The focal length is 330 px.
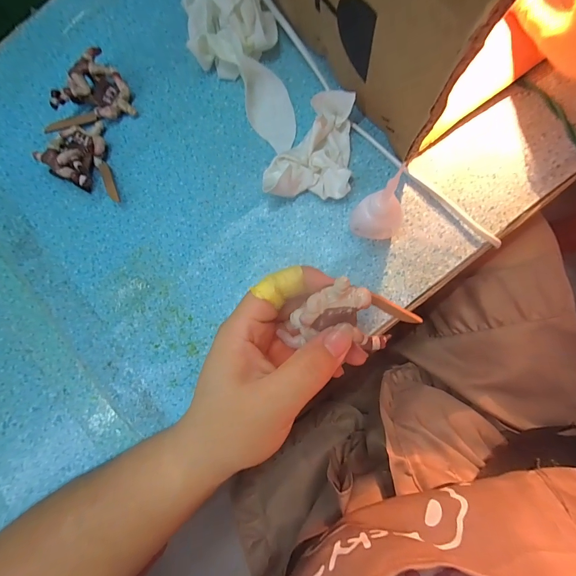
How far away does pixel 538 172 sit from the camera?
9.62 inches

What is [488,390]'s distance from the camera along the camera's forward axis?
0.355 meters

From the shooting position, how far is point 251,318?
0.583 feet

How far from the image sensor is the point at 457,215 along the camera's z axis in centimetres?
24.8

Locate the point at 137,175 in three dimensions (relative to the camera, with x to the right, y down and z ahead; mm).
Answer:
(-132, -99, 283)

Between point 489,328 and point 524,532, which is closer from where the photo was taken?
point 524,532

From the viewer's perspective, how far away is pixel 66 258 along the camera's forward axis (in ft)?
0.937

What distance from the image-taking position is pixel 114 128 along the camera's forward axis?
11.30 inches

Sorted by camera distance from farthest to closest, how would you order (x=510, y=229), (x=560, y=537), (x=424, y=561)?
(x=510, y=229) → (x=560, y=537) → (x=424, y=561)

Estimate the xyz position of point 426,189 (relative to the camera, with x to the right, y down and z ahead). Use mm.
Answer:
(107, -77, 252)

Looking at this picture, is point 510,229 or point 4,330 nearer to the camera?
point 510,229

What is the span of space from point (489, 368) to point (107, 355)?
37.0 centimetres

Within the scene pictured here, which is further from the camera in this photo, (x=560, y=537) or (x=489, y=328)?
(x=489, y=328)

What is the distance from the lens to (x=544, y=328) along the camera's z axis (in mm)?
327

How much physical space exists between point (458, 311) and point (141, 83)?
38.8 cm

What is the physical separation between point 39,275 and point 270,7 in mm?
299

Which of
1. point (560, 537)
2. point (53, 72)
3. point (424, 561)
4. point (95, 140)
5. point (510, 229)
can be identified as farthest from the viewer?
point (53, 72)

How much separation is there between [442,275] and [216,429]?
0.190 meters

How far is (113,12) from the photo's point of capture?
0.969ft

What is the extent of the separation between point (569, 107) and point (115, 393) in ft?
1.375

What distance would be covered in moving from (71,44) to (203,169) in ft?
0.605

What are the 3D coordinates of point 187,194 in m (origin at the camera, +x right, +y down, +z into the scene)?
(-0.086, -0.080, 0.277)

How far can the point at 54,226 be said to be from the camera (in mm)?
288
